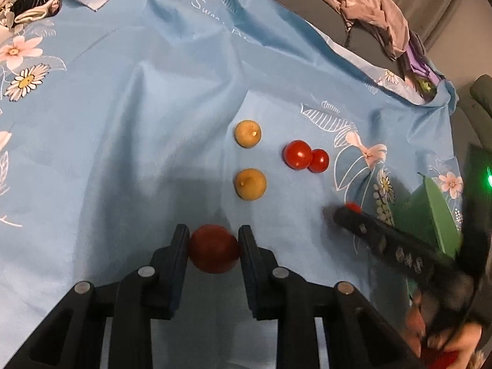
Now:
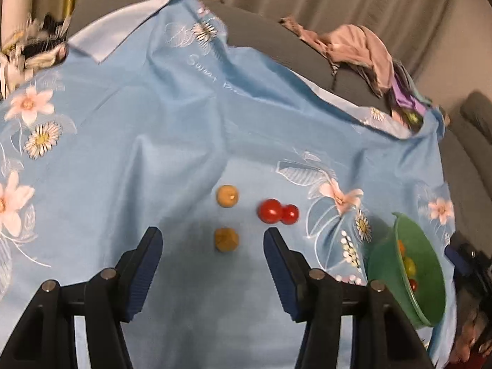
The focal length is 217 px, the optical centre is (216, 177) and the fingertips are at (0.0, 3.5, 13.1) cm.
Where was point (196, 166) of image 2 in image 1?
[210, 96]
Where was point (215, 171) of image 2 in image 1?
[232, 103]
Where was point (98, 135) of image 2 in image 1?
[90, 71]
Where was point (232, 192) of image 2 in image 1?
[254, 128]
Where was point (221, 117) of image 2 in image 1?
[236, 50]
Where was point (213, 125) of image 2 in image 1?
[227, 55]
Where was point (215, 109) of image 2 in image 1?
[229, 41]
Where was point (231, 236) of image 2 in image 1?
[256, 180]
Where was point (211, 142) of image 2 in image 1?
[227, 72]
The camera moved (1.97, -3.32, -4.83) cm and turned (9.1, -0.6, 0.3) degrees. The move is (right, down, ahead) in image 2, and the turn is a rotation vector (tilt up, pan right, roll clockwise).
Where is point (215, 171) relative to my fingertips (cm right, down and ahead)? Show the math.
Match in image 1: (232, 103)
Lens distortion: too large to triangulate
Estimated depth ≈ 26.7 cm
Right of the camera = (x - centre x) * depth / focal length = (215 - 216) * 26.7 / 217 = -0.1 cm
Down from the camera = (y - centre y) * depth / focal length = (171 - 177) * 26.7 / 217 = -0.7 cm
Offset = (right, down, depth) - fingertips = (-0.1, -0.7, 26.7) - (0.0, 3.5, 13.1) = (-0.1, -4.2, 13.6) cm
If I closed now, would that point be between the fingertips? no
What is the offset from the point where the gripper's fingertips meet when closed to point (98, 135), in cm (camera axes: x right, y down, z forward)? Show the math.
Match in image 1: (90, 71)
Lens distortion: too large to triangulate
Estimated depth ≈ 27.0 cm
Right of the camera ≈ -16.7 cm
Down from the camera ≈ -6.0 cm
Offset = (right, down, depth) - fingertips = (-16.7, -6.0, 27.0) - (0.0, 3.5, 13.1) = (-16.7, -9.5, 13.9) cm
If I closed now, would that point be between the fingertips? no
